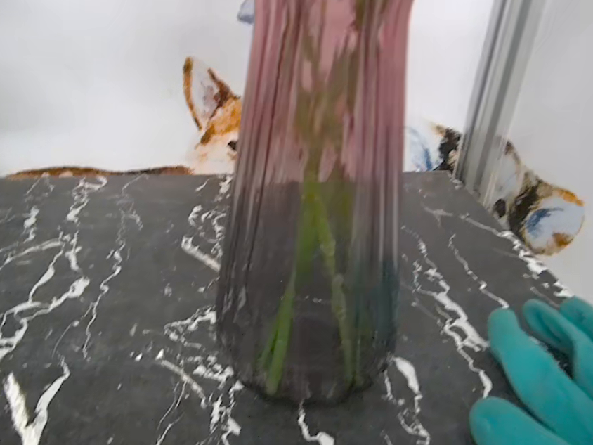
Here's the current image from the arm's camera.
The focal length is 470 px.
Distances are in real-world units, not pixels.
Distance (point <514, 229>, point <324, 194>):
38 cm
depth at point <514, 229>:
51 cm
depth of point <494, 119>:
52 cm
